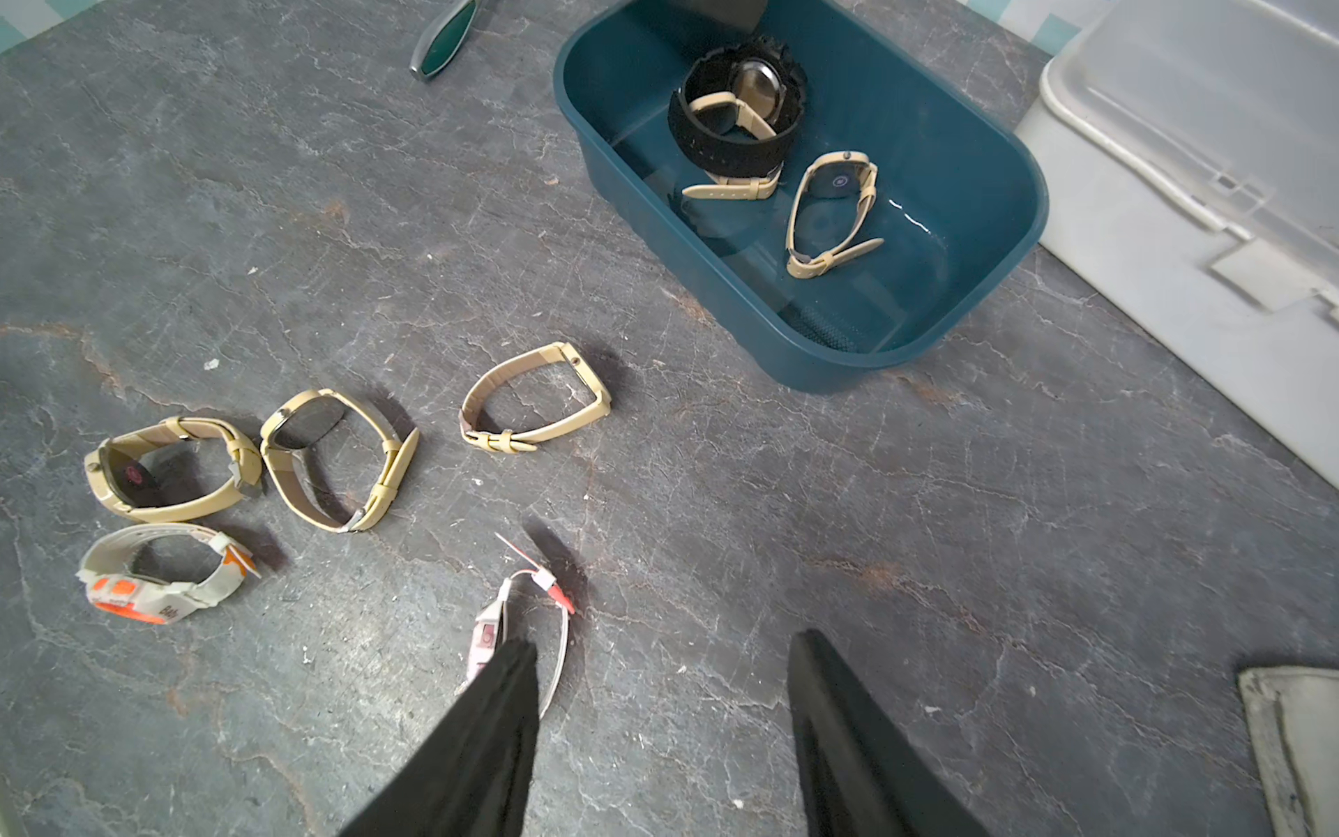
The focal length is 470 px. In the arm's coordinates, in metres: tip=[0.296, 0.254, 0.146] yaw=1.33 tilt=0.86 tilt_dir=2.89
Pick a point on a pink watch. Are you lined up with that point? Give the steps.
Pink watch: at (520, 624)
Where the gripper would land if lowered vertically: (658, 642)
Error right in the image: about -0.066 m
Error up in the image: about 0.008 m
Image right, in the arm's axes = (cos(yaw), sin(yaw)) = (cos(1.33), sin(1.33)) = (0.238, 0.971)
Image up, in the arm's axes = (-sin(yaw), cos(yaw)) = (-0.971, 0.238)
Move = error right * image right + error up * image up = -0.066 * (0.238, 0.971) + 0.008 * (-0.971, 0.238) = (-0.023, -0.062) m
New position = tip + move = (0.296, 0.254) + (-0.023, -0.062) = (0.273, 0.192) m
Length of the move = sqrt((-0.023)^2 + (-0.062)^2) = 0.066 m
Lined up (within 0.02 m)? 0.066 >= 0.02, so no
